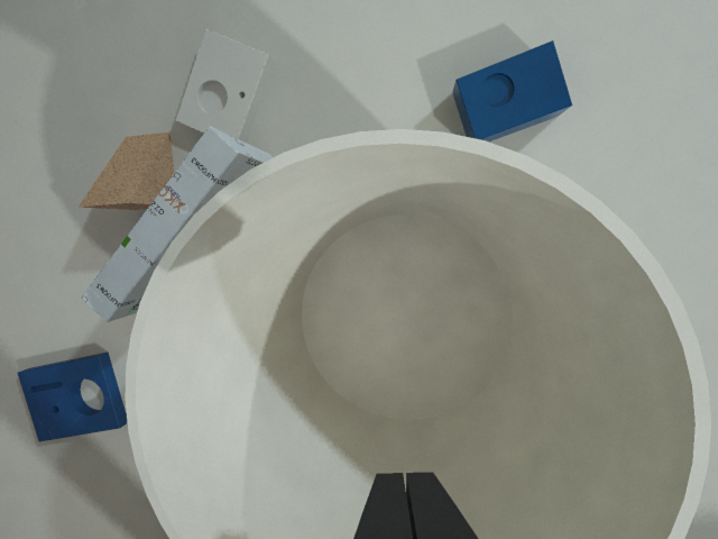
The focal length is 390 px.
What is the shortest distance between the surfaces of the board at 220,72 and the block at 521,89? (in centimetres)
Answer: 14.4
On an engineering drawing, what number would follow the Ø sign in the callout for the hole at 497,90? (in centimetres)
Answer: 2.2
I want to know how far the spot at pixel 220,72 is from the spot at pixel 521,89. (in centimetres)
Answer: 22.6
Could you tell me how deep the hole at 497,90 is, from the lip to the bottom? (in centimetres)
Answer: 0.3
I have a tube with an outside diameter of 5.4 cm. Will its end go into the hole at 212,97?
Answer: No.
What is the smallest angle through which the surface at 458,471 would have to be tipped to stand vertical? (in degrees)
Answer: 9
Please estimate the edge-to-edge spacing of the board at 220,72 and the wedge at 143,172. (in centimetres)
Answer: 1.6
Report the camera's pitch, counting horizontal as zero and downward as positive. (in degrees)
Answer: 79
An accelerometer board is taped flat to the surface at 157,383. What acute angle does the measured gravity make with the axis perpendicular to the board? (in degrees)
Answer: 89
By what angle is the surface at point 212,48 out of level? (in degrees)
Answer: 0
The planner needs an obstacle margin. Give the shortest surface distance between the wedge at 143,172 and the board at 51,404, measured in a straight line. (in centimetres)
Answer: 13.8
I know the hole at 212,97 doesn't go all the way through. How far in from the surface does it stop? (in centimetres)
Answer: 0.7
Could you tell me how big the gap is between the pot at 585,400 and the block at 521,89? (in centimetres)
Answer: 4.9
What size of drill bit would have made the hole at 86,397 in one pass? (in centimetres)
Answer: 3.6
